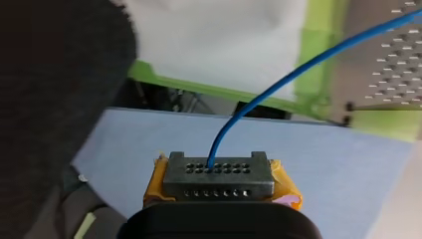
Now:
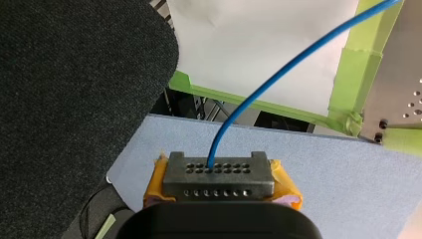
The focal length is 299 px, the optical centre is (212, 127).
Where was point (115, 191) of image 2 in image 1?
[91, 190]
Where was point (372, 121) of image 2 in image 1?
[339, 105]
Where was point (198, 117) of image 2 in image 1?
[175, 108]
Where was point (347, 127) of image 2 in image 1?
[315, 111]
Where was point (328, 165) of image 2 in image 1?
[299, 151]
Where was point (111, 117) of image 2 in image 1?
[66, 112]
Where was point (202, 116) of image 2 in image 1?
[179, 107]
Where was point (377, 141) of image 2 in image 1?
[345, 124]
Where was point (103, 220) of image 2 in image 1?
[81, 219]
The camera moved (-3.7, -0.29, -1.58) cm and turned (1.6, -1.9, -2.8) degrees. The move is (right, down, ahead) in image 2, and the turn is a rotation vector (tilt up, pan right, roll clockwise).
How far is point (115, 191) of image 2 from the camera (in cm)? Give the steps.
Match in image 1: (91, 190)
Lens distortion: small
Without the rotation = (91, 190) rotated by (-1.6, 1.9, 2.8) degrees = (99, 192)
Parallax in x = 99 - 115 = -16 px
Pixels from centre = 99 - 212 = -113 px
Depth = (focal length * move right - pixels from centre * move ahead) / parallax = (299 * (-3.7) - (-113) * (-1.58)) / (-16) = (-1106.3 - 178.54) / (-16) = -1284.84 / (-16) = 80.3 cm
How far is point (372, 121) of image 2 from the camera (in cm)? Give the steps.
Match in image 1: (339, 105)
Lens distortion: small
Without the rotation = (339, 105) rotated by (-1.6, 1.9, 2.8) degrees = (351, 120)
Parallax in x = 351 - 372 = -21 px
Pixels from centre = 351 - 212 = 139 px
Depth = (focal length * move right - pixels from centre * move ahead) / parallax = (299 * (-3.7) - 139 * (-1.58)) / (-21) = (-1106.3 - (-219.62)) / (-21) = -886.68 / (-21) = 42.2 cm
